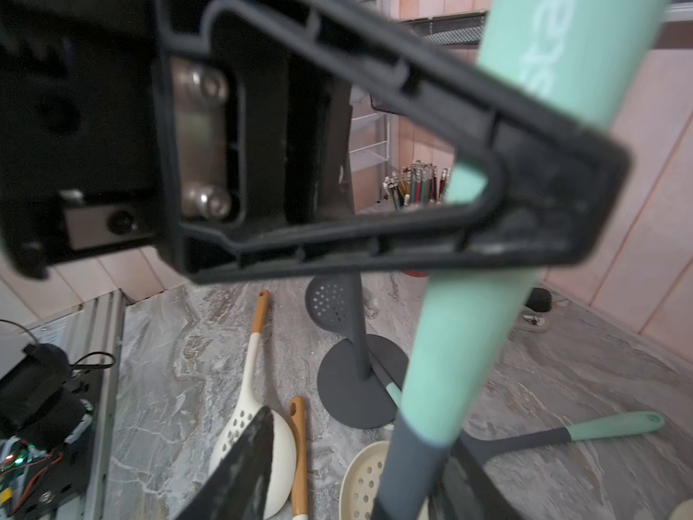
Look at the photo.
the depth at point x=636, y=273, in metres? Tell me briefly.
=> The estimated depth of point x=636, y=273 from the camera is 0.434 metres.
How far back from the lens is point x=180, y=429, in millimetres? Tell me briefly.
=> Point x=180, y=429 sits 409 millimetres from the camera.
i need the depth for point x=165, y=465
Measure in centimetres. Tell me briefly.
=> Relative to the camera, point x=165, y=465 sits at a depth of 37.7 centimetres.
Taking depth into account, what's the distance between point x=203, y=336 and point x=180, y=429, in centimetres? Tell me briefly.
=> The distance of point x=203, y=336 from point x=180, y=429 is about 15.7 centimetres.
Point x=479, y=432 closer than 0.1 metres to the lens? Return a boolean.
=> False
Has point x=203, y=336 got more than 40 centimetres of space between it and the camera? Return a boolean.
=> True
